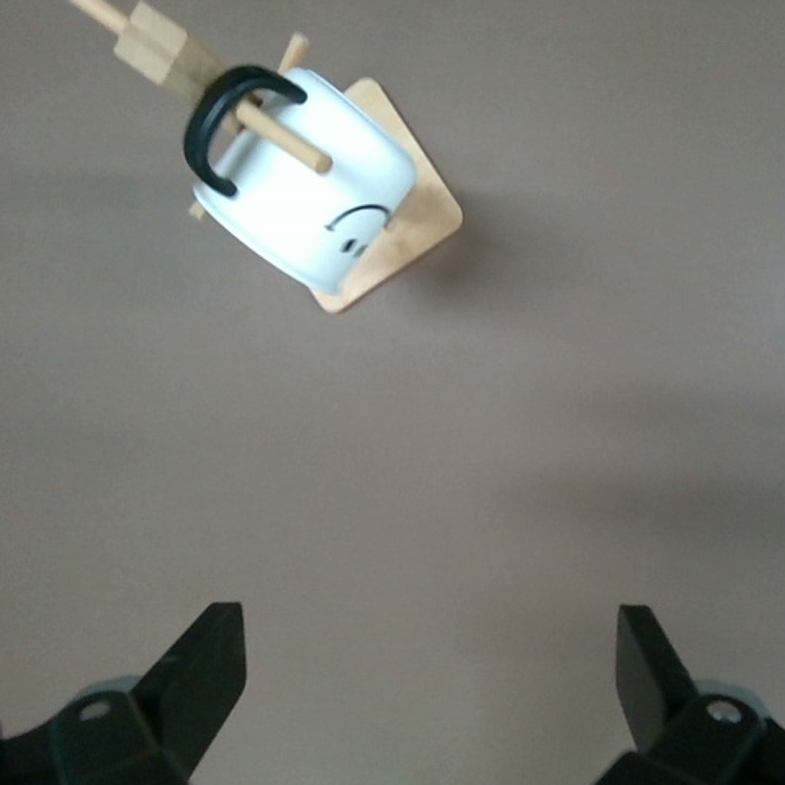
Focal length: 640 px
The TCP must translate sideways to align with the shiny black handle seen at (239, 80), by 9 cm to the left.
The in-plane displacement between the gripper axis and the cup seen at (311, 221) amounts to 7 cm to the left and 14 cm up.
The remaining forward travel before the fingers are even with the shiny black handle seen at (239, 80) is 13 cm.
Judging by eye, the cup seen at (311, 221) is 32 cm from the camera.
